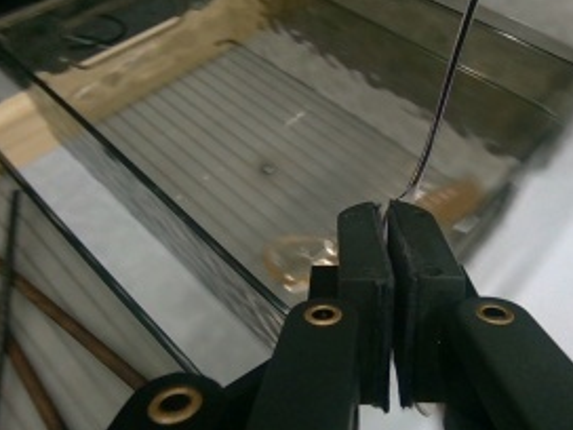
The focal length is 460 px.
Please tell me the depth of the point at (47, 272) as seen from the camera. 10.1 in
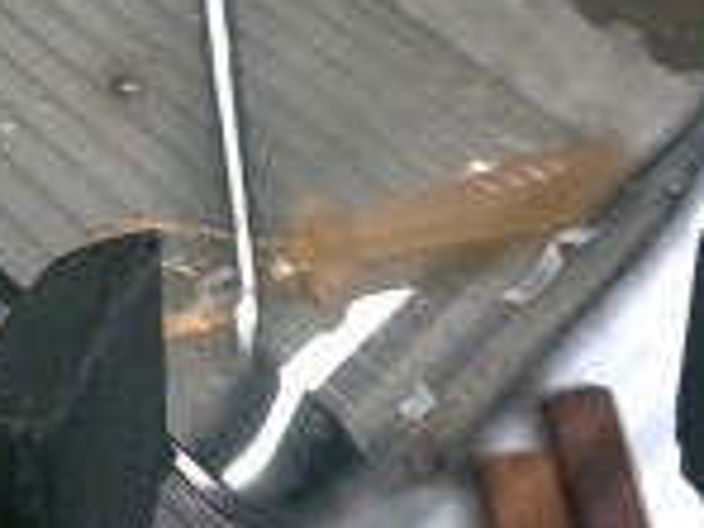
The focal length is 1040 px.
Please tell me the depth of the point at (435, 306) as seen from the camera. 9.3 in
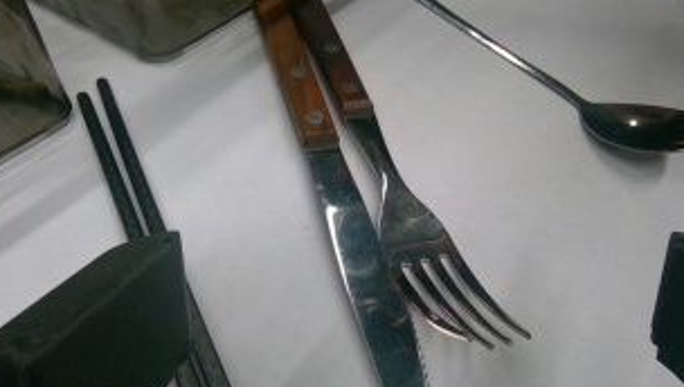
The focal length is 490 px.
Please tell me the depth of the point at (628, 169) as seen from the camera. 7.3 in
